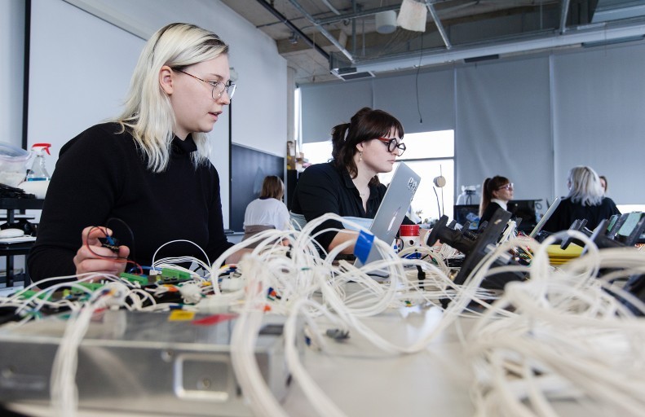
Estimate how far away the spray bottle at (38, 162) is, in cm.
214.6
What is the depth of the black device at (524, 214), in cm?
380.2
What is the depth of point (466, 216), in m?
4.285
